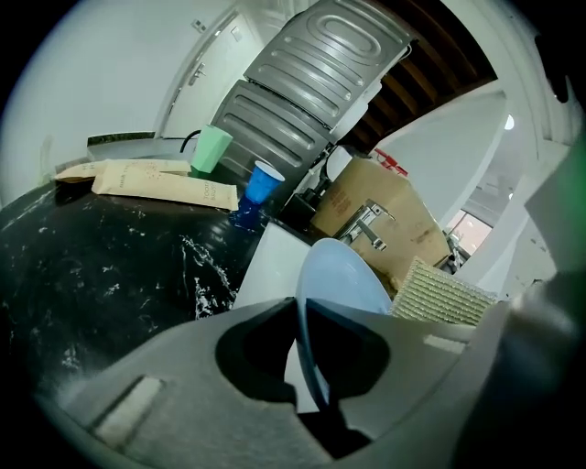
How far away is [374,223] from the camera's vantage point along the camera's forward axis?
1.383 ft

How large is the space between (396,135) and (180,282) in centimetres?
232.5

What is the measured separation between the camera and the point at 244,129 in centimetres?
50.1

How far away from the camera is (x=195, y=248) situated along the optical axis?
0.132m

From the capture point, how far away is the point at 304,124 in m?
0.490

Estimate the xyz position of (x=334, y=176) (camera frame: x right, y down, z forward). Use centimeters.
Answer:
(34.1, -47.6, 113.8)

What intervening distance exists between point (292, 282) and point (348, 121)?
2.259ft

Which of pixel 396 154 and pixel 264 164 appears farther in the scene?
pixel 396 154

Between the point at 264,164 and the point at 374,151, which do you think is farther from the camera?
the point at 374,151

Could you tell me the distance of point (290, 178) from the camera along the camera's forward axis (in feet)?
1.985

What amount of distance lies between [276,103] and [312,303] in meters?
0.682

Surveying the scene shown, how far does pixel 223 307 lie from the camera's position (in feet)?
0.356

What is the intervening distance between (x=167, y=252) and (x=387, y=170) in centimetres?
60.5

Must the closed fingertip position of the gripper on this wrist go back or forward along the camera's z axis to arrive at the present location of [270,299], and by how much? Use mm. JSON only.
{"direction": "forward", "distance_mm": 43}

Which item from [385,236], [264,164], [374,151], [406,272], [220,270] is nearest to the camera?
[220,270]

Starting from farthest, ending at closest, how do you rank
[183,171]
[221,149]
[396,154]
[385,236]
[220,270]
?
[396,154], [385,236], [221,149], [183,171], [220,270]

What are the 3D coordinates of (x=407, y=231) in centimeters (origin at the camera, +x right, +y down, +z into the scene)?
(40.4, 0.2, 41.9)

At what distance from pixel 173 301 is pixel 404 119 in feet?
7.351

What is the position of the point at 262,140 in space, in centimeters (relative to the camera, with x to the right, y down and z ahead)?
(-14.3, -38.9, 52.7)

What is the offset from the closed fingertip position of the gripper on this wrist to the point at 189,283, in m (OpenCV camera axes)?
(-0.104, -0.006, -0.008)

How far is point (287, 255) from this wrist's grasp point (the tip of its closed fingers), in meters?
0.141

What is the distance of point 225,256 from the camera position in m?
0.152

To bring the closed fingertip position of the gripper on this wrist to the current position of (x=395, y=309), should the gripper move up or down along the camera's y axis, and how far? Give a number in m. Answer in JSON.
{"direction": "down", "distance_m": 0.029}

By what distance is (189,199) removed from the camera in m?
0.166

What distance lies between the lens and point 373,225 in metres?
0.425

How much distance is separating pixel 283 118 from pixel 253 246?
565 mm

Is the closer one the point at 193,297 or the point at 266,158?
the point at 193,297
